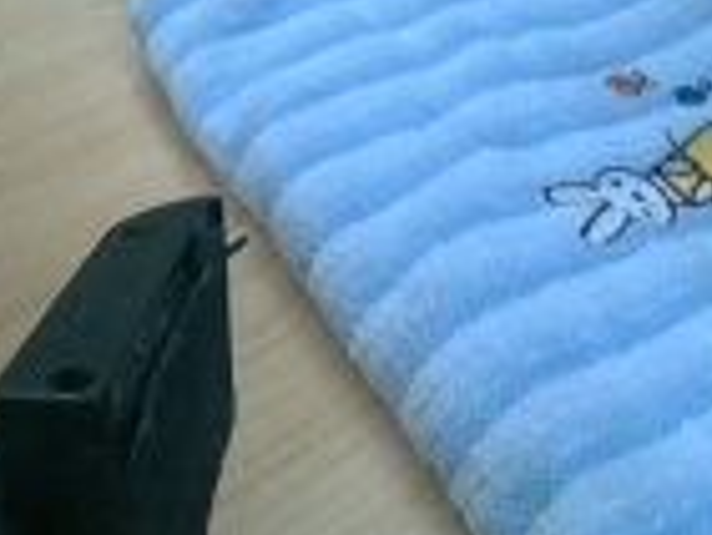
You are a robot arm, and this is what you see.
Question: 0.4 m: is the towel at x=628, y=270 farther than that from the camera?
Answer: No

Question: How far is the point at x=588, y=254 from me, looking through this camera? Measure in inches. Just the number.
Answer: 8.8

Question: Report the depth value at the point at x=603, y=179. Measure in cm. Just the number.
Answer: 24.2

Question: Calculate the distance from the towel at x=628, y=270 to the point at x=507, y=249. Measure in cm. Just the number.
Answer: 2.5

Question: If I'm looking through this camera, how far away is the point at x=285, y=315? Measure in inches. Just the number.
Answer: 9.4

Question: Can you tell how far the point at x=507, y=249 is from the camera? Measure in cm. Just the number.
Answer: 22.1

